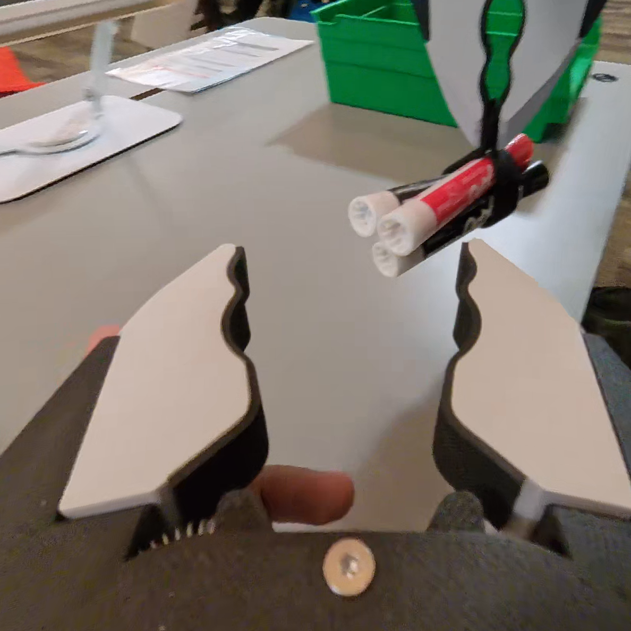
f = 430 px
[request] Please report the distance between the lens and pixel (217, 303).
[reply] Pixel (217, 303) sits about 0.102 meters away.
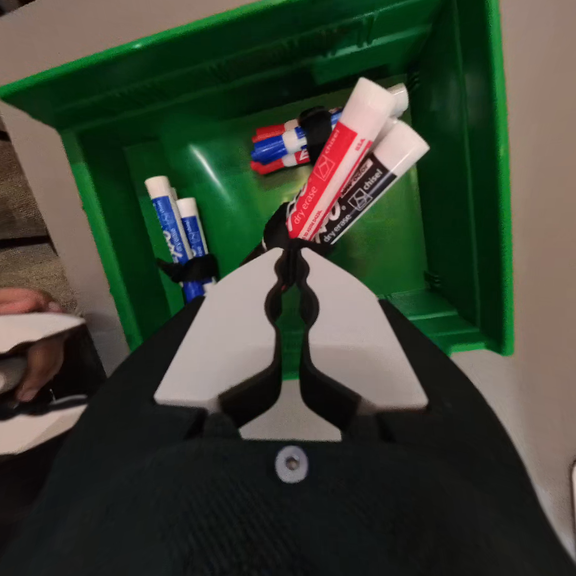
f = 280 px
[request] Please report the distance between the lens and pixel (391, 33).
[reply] Pixel (391, 33) sits about 0.166 meters away.
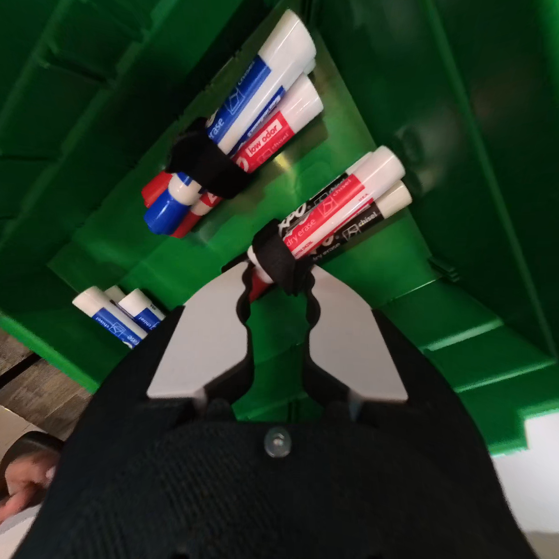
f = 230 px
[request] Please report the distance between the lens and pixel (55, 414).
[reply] Pixel (55, 414) sits about 1.634 meters away.
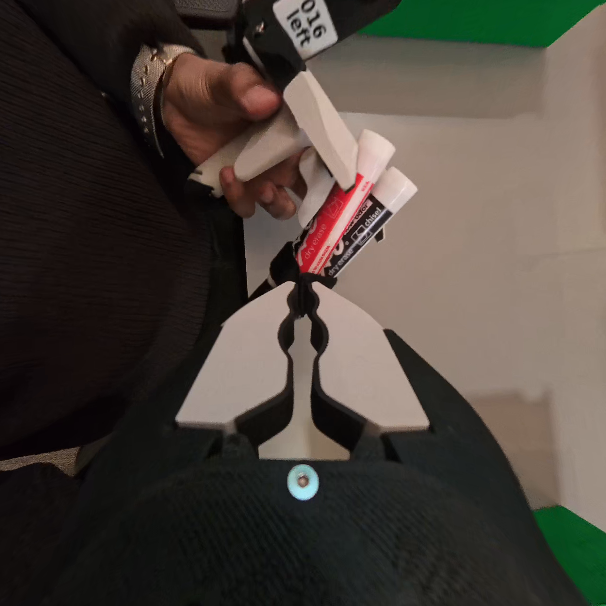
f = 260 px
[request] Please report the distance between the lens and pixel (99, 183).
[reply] Pixel (99, 183) sits about 0.201 meters away.
